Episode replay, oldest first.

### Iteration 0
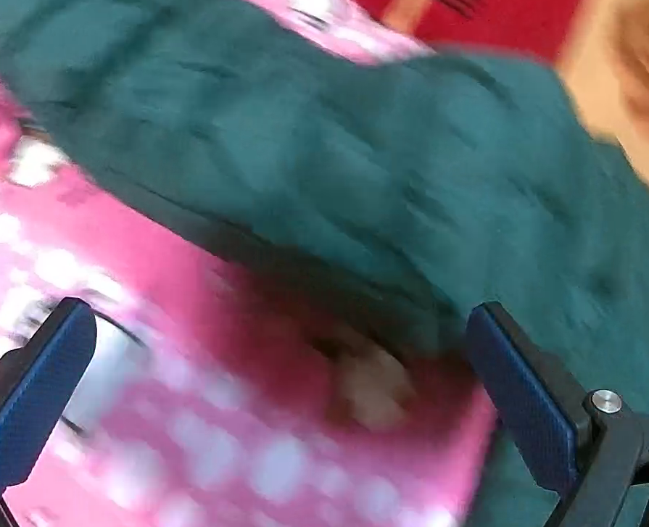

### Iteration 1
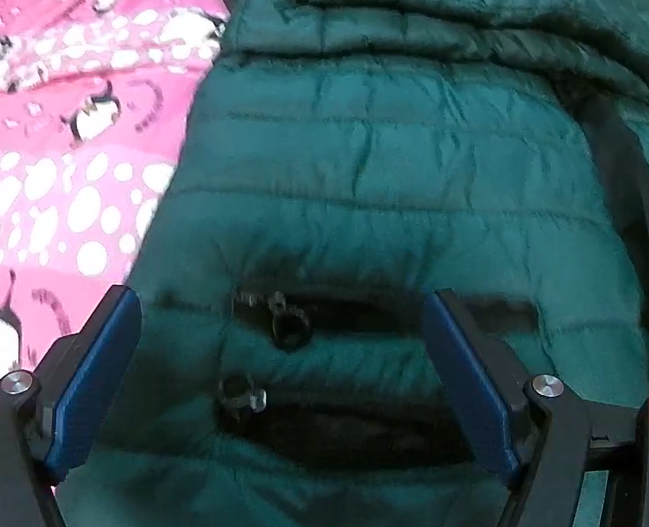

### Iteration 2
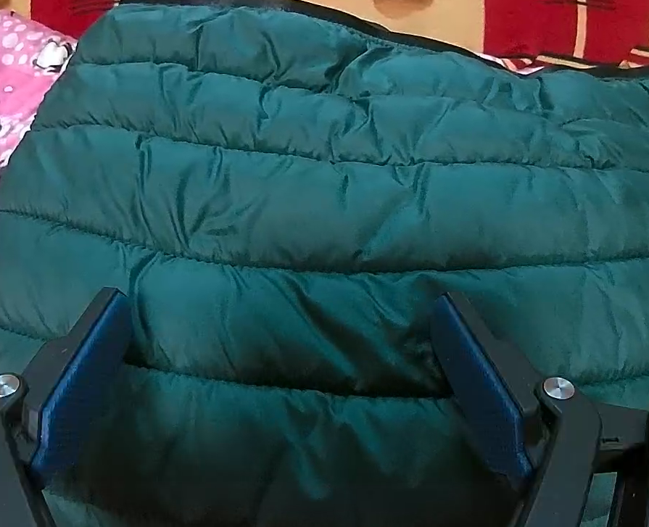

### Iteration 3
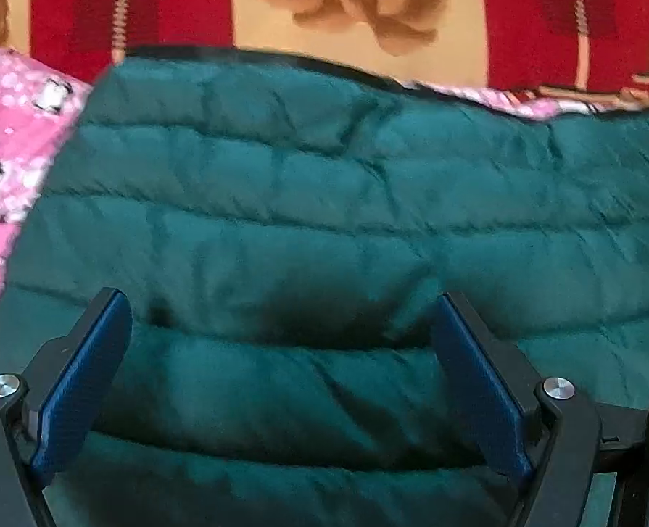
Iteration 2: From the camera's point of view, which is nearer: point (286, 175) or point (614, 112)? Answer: Point (286, 175).
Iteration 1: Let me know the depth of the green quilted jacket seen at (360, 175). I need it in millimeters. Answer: 181mm.
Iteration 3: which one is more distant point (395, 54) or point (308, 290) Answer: Point (395, 54).
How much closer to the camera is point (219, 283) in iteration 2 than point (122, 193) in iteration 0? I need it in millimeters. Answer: 29mm.
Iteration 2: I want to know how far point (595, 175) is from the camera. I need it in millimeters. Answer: 146mm.
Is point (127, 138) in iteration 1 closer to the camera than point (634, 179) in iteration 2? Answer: No.
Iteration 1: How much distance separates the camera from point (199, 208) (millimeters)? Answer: 167mm.
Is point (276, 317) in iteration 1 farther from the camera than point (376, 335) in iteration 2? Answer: Yes.
